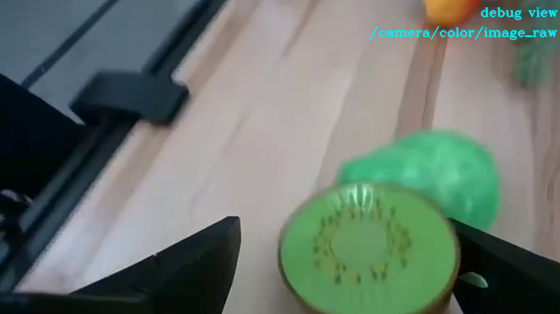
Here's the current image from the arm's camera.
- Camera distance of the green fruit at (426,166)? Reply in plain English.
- Depth: 11.1 cm.
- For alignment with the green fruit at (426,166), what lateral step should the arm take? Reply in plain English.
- I'd say 3.0 cm to the right.
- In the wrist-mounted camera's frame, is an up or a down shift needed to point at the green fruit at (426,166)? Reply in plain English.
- I'd say up.
